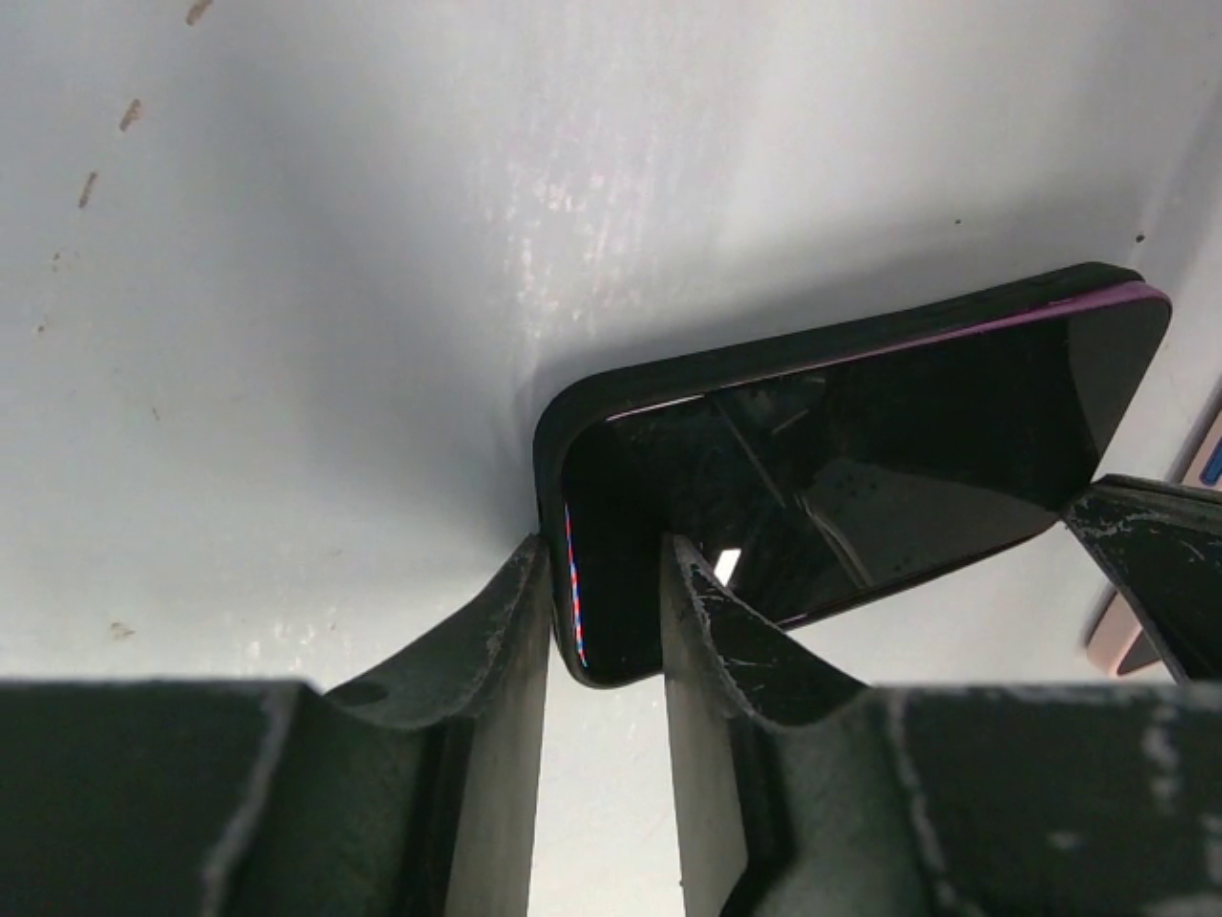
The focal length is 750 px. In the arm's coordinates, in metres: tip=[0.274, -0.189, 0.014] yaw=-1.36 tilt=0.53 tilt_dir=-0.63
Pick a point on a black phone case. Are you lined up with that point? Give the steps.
Black phone case: pixel (558, 413)
Going straight down, the gripper lands at: (607, 552)
Offset right in the image ≈ -0.007 m
Offset up in the image ≈ 0.030 m
Image right, in the arm's axes = (cos(yaw), sin(yaw)) = (cos(-1.36), sin(-1.36)) = (0.209, -0.978)
Image up, in the arm's axes = (-sin(yaw), cos(yaw)) = (0.978, 0.209)
Move = offset right × image right + offset up × image up = -0.007 × (0.209, -0.978) + 0.030 × (0.978, 0.209) = (0.028, 0.013) m
New position = tip + move = (0.274, -0.189) + (0.028, 0.013) = (0.302, -0.176) m
Length of the move = √(0.028² + 0.013²) = 0.031 m
Lined up (within 0.02 m)? 0.031 ≥ 0.02, so no
